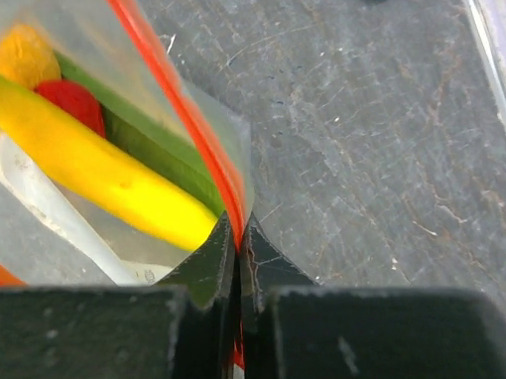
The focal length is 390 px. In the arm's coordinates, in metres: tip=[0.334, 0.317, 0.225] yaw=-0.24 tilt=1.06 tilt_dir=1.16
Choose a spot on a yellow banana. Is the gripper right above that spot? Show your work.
Yellow banana: pixel (69, 152)
Spot straight below the gripper: (192, 219)
Gap right in the picture ≈ -0.076 m
Gap up in the picture ≈ 0.040 m
Picture right, in the arm's axes = (cos(yaw), sin(yaw)) = (cos(-0.24), sin(-0.24)) = (0.971, -0.238)
Picture up, in the arm's axes = (-sin(yaw), cos(yaw)) = (0.238, 0.971)
Move = gap right × picture right + gap up × picture up = -0.076 × (0.971, -0.238) + 0.040 × (0.238, 0.971) = (-0.064, 0.057) m
Target = tip + move = (0.334, 0.317) + (-0.064, 0.057) = (0.270, 0.374) m
Distance to move = √((-0.064)² + 0.057²) = 0.086 m
Lined up (within 0.02 m)? 0.086 ≥ 0.02, so no
